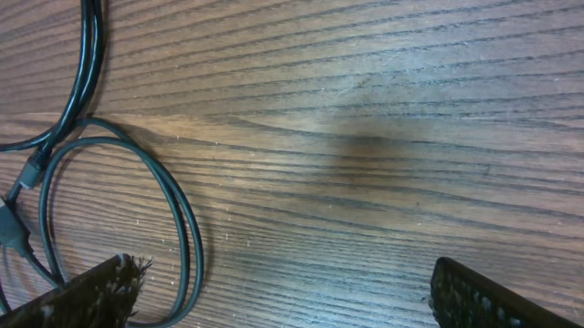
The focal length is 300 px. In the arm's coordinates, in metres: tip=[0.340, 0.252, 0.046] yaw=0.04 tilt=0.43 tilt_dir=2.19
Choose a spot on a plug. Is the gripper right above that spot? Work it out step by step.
Plug: at (15, 232)
Spot straight below the gripper: (315, 225)
Offset right in the picture ~ -0.205 m
Offset up in the picture ~ -0.021 m
Picture right, in the arm's axes = (cos(yaw), sin(yaw)) = (cos(0.04), sin(0.04)) = (0.999, 0.040)
Picture up, in the arm's axes = (-sin(yaw), cos(yaw)) = (-0.040, 0.999)
Move = offset right * picture right + offset up * picture up = -0.205 * (0.999, 0.040) + (-0.021) * (-0.040, 0.999) = (-0.204, -0.029) m
Goal = tip + move = (0.340, 0.252) + (-0.204, -0.029) = (0.136, 0.223) m
Distance to move = sqrt((-0.204)**2 + (-0.029)**2) = 0.206 m
Lined up (within 0.02 m)? 0.206 >= 0.02, so no
